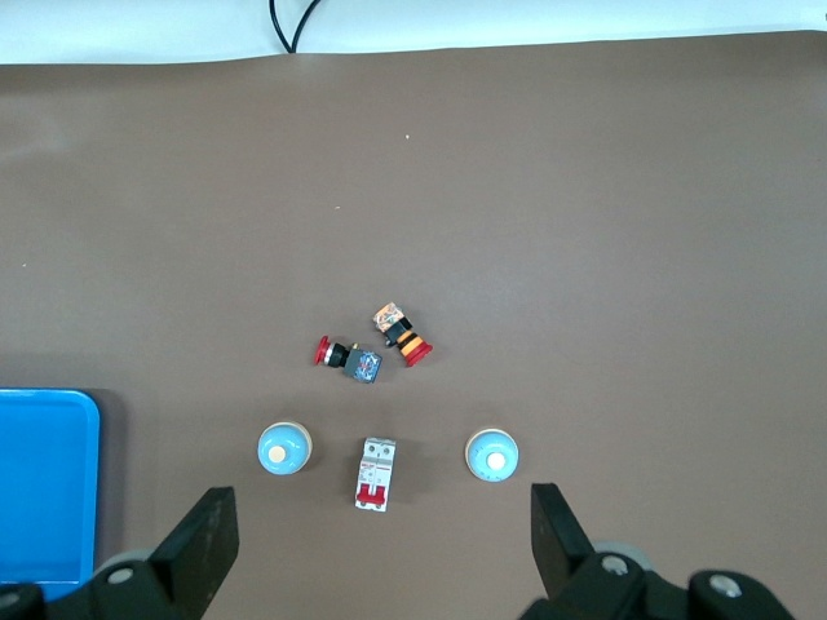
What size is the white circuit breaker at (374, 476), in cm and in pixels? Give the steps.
Actual size ≈ 7.7 cm
Edges: (370, 509), (380, 438)
Size in the image = √((380 - 370)² + (509 - 438)²) = 72 px
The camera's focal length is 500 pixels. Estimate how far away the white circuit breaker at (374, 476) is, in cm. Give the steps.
Depth = focal length · actual size / size in the image = 500 · 7.7 / 72 = 53.5 cm
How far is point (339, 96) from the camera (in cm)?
64.4
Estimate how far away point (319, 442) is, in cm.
62.3
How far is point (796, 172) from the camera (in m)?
0.64
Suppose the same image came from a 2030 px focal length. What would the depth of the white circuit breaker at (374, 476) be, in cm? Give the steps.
Depth = focal length · actual size / size in the image = 2030 · 7.7 / 72 = 217.1 cm
